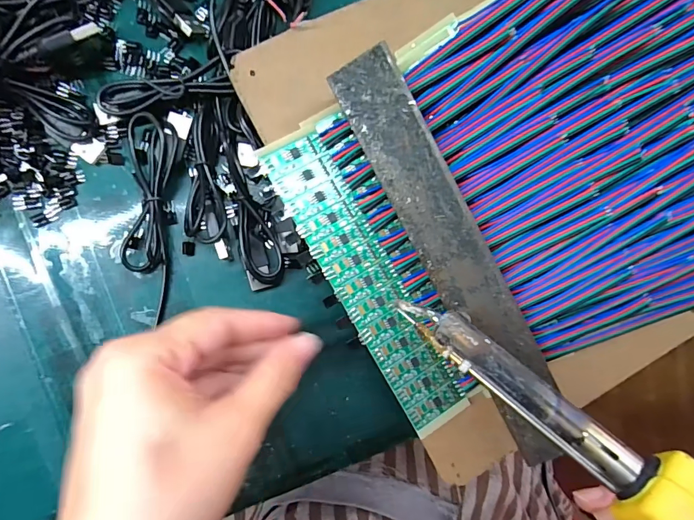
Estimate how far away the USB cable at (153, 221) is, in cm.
21.8
